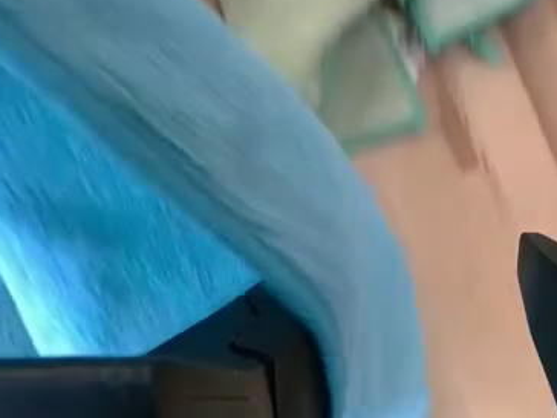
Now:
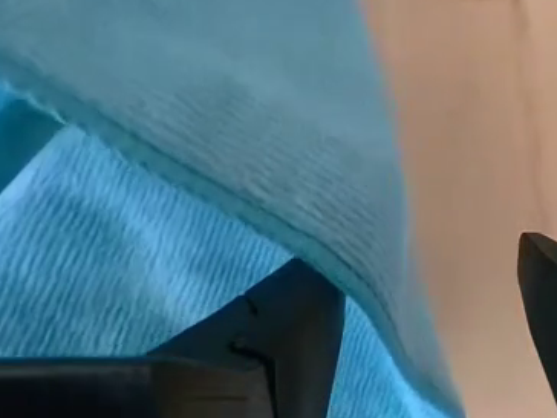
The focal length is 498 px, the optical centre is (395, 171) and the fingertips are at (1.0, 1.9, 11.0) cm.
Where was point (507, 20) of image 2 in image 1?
[484, 186]
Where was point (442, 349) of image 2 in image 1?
out of view
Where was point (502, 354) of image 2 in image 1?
out of view
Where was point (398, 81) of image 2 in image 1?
[417, 256]
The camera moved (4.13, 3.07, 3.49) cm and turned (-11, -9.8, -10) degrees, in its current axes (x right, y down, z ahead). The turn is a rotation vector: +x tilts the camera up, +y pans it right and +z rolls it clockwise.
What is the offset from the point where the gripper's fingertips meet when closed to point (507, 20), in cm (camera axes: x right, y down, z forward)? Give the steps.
Same point in image 1: (484, 186)
Lens distortion: small
Corrected for the turn = (484, 186) rotated by (11, 9.8, 10) degrees = (581, 112)
Shift in y = 112 - 20 = 92 px
Pixels from centre = 112 - 171 = -59 px
Depth = (focal length * move down - pixels from centre * move ahead) / shift = (498 * 3.07 - (-59) * 3.49) / 92 = (1528.86 - (-205.91)) / 92 = 1734.77 / 92 = 18.9 cm
Right of the camera = (x - centre x) * depth / focal length = (507 - 395) * 18.9 / 498 = 4.3 cm
Down from the camera = (y - centre y) * depth / focal length = (20 - 171) * 18.9 / 498 = -5.7 cm
From the fingertips = (right, down, depth) - fingertips = (4.3, -5.7, 18.9) - (1.0, 1.9, 11.0) = (3.3, -7.6, 7.9) cm
Would the fingertips close on that exact spot? no
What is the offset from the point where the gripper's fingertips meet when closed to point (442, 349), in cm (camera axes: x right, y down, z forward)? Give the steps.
Same point in image 1: out of view, so can't triangulate
Estimated depth ≈ 17.0 cm
Right of the camera = (x - centre x) * depth / focal length = (442 - 395) * 17.0 / 498 = 1.6 cm
Down from the camera = (y - centre y) * depth / focal length = (349 - 171) * 17.0 / 498 = 6.1 cm
From the fingertips = (right, down, depth) - fingertips = (1.6, 6.1, 17.0) - (1.0, 1.9, 11.0) = (0.6, 4.2, 6.0) cm
Would the fingertips close on that exact spot? no
